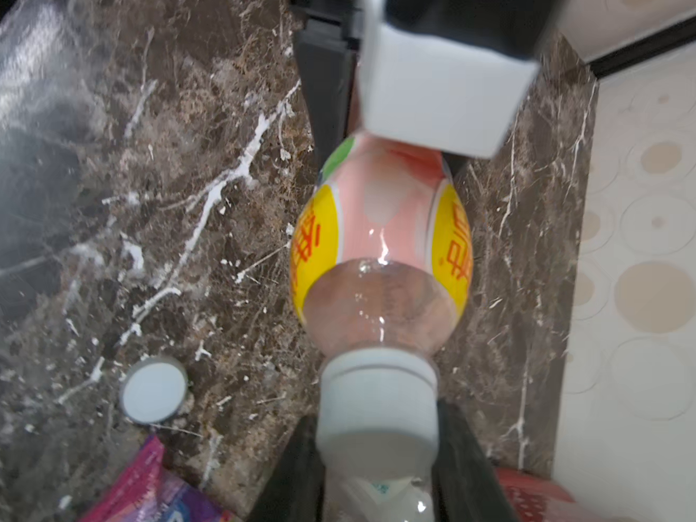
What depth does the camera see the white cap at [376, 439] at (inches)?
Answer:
Approximately 3.2 inches.
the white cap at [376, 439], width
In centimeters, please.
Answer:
About 2.8 centimeters.
